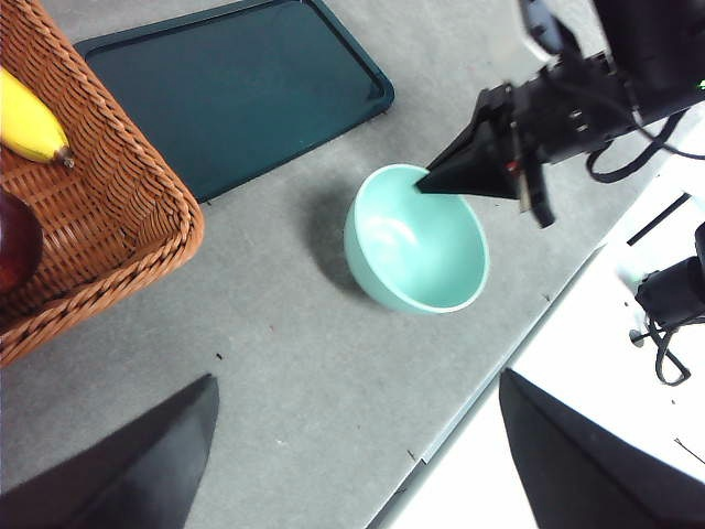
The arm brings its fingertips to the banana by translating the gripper 21 centimeters to the left, 5 centimeters up and 22 centimeters forward.
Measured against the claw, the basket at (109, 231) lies left.
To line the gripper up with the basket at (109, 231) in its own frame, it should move 17 centimeters to the left and 3 centimeters down.
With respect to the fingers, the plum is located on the left.
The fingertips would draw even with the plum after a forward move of 16 centimeters.
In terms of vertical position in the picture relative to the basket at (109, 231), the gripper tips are further down.
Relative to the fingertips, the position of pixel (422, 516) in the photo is lower.
